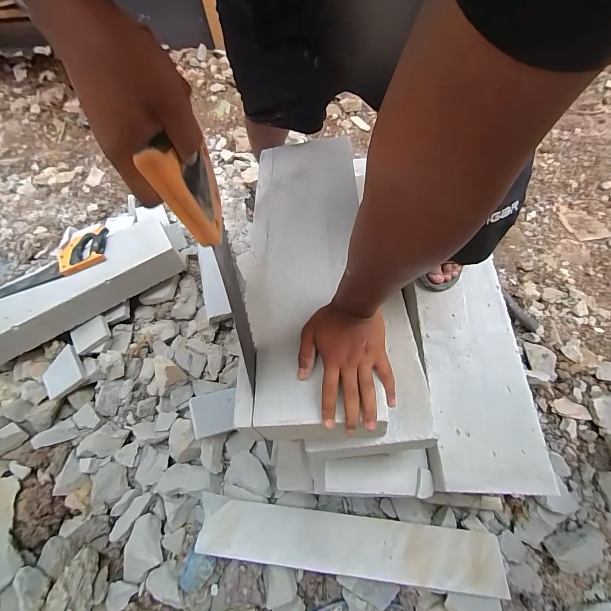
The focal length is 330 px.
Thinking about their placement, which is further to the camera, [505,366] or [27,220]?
[27,220]

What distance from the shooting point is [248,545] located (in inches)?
26.19

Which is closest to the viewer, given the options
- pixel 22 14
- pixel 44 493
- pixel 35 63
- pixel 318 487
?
pixel 318 487

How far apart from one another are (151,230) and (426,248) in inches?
35.42

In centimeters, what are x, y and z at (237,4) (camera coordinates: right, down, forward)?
(-9.2, -40.9, 44.6)

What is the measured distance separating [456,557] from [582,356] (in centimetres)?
59.7

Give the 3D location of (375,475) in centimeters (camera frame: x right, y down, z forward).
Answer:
(12.2, 29.6, 57.3)

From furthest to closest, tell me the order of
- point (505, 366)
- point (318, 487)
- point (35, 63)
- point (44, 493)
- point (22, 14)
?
point (35, 63) → point (22, 14) → point (44, 493) → point (505, 366) → point (318, 487)

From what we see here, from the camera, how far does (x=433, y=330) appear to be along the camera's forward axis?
691mm

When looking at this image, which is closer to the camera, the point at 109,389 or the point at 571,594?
the point at 571,594

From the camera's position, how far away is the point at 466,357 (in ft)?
2.190

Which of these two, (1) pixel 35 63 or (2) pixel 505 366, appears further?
(1) pixel 35 63

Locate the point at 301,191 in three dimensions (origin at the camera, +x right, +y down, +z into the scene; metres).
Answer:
(-0.008, -0.223, 0.640)

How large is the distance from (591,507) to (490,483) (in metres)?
0.400

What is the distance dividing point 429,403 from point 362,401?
0.153 metres

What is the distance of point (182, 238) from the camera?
1.166 metres

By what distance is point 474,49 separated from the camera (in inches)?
5.46

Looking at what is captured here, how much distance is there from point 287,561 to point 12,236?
141.8 cm

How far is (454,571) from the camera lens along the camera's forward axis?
0.631 meters

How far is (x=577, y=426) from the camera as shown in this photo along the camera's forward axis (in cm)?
81.0

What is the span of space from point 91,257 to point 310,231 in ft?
2.286

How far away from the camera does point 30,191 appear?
1.323 meters

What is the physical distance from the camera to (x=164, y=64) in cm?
21.9
